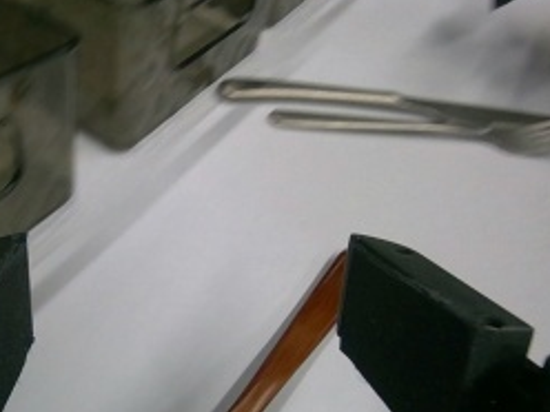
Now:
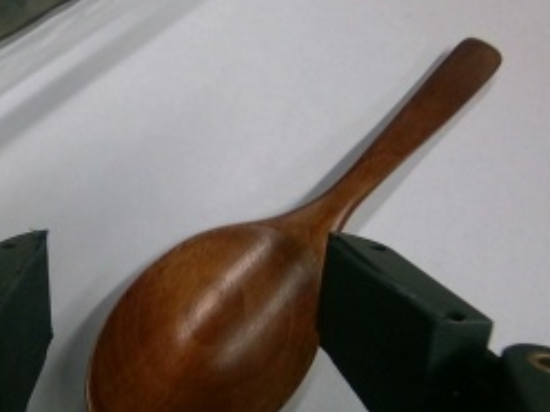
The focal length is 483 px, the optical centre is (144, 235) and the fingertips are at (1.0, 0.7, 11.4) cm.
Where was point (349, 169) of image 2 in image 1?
[241, 394]
